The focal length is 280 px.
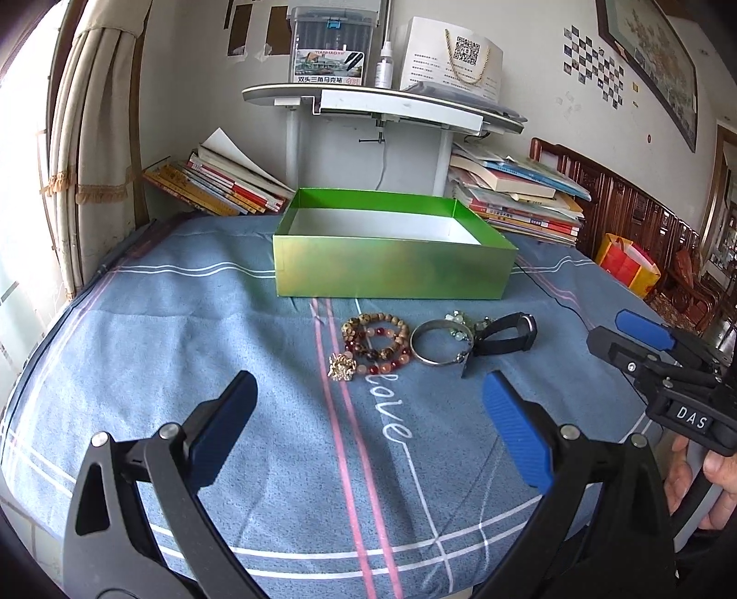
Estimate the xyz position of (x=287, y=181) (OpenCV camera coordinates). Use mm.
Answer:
(-175, -242, 566)

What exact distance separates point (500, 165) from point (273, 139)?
491 mm

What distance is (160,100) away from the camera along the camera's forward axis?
0.375 m

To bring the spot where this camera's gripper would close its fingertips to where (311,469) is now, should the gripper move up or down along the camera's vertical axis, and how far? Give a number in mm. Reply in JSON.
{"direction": "down", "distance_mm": 77}

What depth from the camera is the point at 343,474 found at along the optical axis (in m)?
0.150

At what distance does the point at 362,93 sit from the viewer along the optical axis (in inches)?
12.33

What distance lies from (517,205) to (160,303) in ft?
2.032

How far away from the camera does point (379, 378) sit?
223 mm

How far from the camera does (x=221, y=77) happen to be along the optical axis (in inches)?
17.27

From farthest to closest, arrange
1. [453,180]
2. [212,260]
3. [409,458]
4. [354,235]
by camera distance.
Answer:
1. [453,180]
2. [354,235]
3. [212,260]
4. [409,458]

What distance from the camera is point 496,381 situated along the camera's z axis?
99 millimetres

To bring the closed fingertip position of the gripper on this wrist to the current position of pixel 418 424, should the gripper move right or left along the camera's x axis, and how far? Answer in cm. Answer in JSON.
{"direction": "right", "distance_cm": 3.7}

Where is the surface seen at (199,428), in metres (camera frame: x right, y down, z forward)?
(-0.051, 0.041, 0.067)

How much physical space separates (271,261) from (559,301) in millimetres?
419

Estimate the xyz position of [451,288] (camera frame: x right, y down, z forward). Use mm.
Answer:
(96, -5, 318)

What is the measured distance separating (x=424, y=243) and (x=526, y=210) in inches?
14.42

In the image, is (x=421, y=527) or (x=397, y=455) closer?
(x=421, y=527)

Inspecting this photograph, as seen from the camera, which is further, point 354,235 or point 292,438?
point 354,235

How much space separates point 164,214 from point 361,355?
0.536 meters

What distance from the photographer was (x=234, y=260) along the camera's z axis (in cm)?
34.9

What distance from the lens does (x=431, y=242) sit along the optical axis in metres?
0.282

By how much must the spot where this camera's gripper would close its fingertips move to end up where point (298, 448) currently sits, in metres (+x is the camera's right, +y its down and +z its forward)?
(-0.046, 0.068, 0.032)

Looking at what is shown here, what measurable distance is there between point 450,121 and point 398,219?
186 millimetres

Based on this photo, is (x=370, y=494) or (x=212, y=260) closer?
(x=370, y=494)

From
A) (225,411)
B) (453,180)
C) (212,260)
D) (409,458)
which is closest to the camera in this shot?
(225,411)

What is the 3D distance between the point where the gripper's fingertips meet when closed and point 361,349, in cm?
11.1

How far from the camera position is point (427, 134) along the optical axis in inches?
24.09
